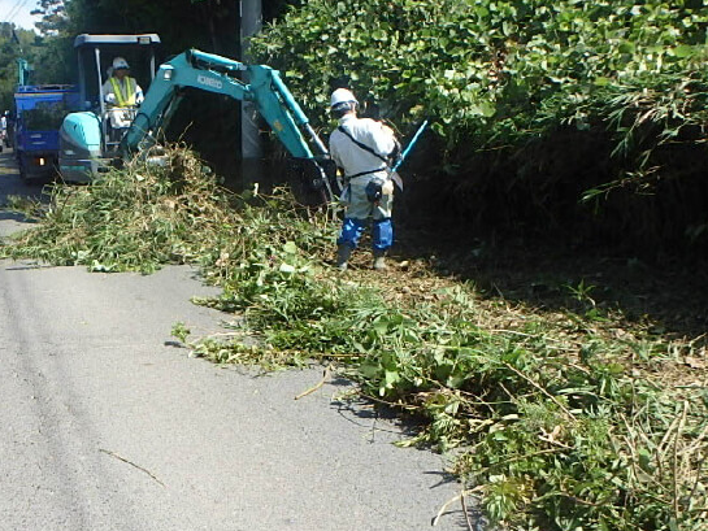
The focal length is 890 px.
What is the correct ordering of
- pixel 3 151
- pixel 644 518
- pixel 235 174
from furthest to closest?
pixel 3 151
pixel 235 174
pixel 644 518

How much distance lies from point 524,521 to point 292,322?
3.03 metres

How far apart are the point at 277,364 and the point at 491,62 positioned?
14.0 ft

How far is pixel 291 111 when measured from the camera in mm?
9648

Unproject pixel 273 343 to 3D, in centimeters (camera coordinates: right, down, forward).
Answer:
(-57, 55, 632)

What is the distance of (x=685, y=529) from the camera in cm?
370

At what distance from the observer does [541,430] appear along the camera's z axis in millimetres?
4507

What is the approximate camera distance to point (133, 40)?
13720 millimetres

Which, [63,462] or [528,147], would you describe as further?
[528,147]

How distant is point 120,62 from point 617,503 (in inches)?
450

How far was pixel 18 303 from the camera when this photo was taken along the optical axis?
772 centimetres

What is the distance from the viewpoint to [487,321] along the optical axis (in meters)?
6.70

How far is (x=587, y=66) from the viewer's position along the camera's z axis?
7610 mm

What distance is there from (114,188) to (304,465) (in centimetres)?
702

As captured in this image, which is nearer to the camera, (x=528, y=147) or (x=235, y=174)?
(x=528, y=147)

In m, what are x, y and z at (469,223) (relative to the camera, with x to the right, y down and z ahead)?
(1.12, -0.42, 9.11)

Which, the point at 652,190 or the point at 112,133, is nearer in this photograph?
the point at 652,190

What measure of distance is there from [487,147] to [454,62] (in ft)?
4.09

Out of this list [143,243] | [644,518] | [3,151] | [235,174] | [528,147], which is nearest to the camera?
[644,518]

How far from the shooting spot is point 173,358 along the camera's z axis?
242 inches

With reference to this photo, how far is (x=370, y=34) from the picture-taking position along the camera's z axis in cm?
1042

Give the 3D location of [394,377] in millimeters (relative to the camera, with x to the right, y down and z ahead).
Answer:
(217, 633, 5226)

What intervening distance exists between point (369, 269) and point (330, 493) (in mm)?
4538
